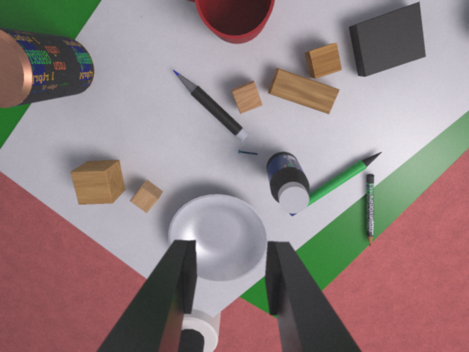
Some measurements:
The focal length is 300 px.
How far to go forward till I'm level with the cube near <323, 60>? about 26.1 centimeters
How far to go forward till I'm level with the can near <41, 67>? about 19.6 centimeters
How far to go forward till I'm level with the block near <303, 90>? about 27.0 centimeters
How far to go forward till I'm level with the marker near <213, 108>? about 27.9 centimeters
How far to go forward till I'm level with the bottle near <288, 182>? about 19.9 centimeters
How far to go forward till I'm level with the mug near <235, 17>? about 29.1 centimeters
